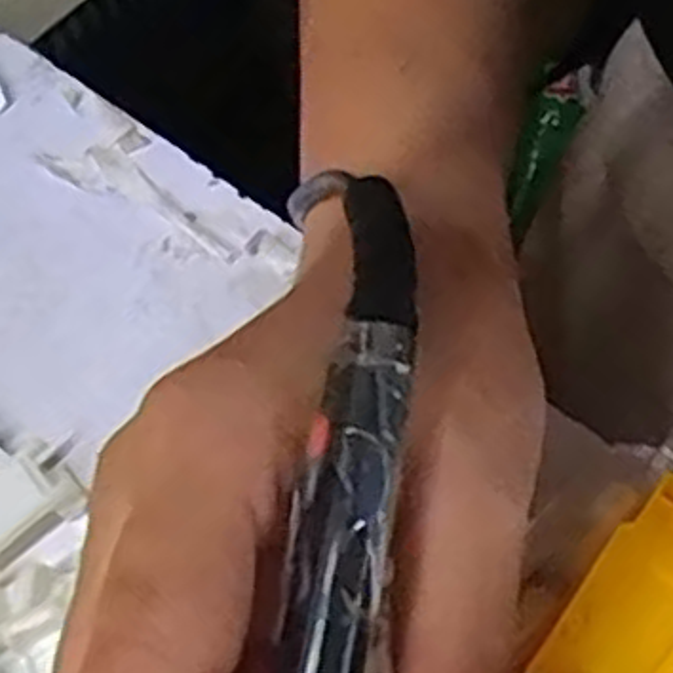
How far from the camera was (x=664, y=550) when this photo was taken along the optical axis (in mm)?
247

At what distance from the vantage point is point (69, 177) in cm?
36.0

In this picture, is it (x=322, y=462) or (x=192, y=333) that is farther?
(x=192, y=333)

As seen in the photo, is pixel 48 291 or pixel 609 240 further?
pixel 609 240

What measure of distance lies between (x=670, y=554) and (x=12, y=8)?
30.6 centimetres

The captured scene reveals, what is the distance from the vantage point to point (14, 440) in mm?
320

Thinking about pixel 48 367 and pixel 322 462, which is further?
pixel 48 367

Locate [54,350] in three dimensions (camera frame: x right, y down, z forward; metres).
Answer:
(-0.083, 0.004, 0.332)

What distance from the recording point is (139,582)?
159 mm

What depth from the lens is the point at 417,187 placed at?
236 millimetres

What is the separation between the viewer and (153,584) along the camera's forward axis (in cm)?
15.9

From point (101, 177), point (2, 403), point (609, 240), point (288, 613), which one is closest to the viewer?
point (288, 613)

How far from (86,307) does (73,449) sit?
45 mm

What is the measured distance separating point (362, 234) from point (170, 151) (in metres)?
0.186

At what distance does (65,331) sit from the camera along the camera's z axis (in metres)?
0.335

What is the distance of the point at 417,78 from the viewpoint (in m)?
0.261

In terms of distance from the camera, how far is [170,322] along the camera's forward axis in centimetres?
33.6

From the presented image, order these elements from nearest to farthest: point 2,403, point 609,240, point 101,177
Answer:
point 2,403
point 101,177
point 609,240

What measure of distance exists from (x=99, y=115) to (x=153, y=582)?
24.1 centimetres

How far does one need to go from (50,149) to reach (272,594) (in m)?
0.232

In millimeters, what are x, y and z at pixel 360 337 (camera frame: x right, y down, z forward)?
(4, 0, 177)

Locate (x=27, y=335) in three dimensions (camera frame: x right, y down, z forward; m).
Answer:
(-0.091, -0.001, 0.334)
